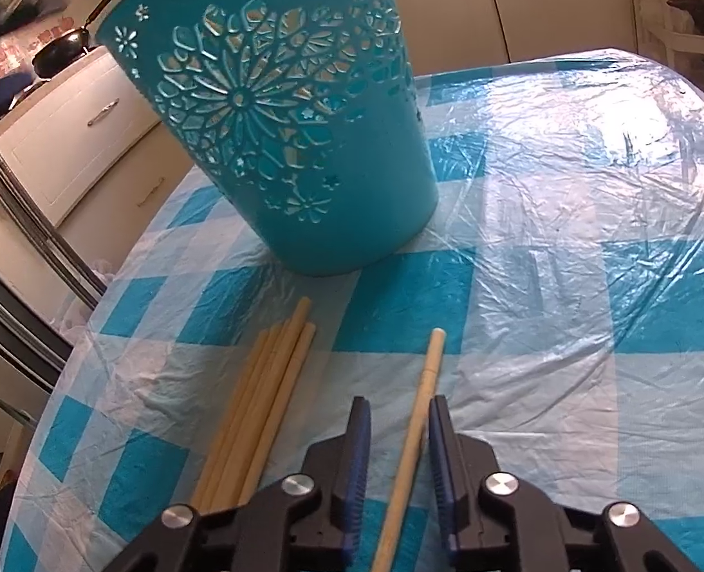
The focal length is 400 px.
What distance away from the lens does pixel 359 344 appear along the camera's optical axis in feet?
0.531

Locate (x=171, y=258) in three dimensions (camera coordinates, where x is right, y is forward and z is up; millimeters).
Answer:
(-145, 294, 23)

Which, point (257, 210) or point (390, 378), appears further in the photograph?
point (257, 210)

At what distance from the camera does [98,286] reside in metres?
0.577

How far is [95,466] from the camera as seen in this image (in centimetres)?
17.6

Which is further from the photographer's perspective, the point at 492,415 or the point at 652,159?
the point at 652,159

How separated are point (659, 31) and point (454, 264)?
0.887 m

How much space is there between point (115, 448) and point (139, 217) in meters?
1.205

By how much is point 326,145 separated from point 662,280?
5.55 inches

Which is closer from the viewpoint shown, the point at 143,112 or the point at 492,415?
the point at 492,415

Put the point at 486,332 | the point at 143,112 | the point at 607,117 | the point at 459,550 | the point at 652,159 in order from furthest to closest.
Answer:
the point at 143,112 → the point at 607,117 → the point at 652,159 → the point at 486,332 → the point at 459,550

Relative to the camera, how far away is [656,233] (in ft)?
0.435

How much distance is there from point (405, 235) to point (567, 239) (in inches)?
3.04

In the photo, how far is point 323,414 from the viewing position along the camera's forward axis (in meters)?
0.146

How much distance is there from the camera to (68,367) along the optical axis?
0.865 feet

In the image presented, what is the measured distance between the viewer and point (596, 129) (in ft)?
0.642

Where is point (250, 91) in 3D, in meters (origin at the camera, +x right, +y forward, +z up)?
(-0.037, 0.124, 0.068)

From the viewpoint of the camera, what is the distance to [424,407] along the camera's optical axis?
0.129 meters

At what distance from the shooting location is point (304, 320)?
18.4 cm

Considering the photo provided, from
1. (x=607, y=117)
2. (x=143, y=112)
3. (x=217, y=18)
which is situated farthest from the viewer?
(x=143, y=112)

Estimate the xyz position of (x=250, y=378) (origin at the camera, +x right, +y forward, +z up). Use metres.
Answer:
(-0.046, 0.171, -0.041)

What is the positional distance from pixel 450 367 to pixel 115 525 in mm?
179

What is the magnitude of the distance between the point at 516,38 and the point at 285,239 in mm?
1031
